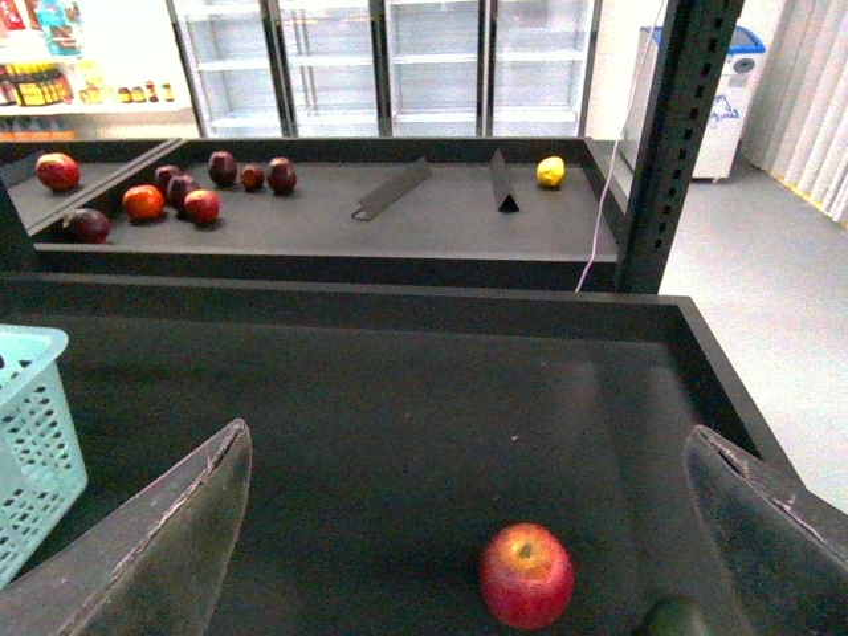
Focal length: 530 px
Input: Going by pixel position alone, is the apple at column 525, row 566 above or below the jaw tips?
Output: below
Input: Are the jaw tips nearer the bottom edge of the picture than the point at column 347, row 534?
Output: no
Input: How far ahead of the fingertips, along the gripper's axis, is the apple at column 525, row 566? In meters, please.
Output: roughly 0.197 m
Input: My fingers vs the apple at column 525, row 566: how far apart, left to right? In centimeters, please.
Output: right: 7.4 cm
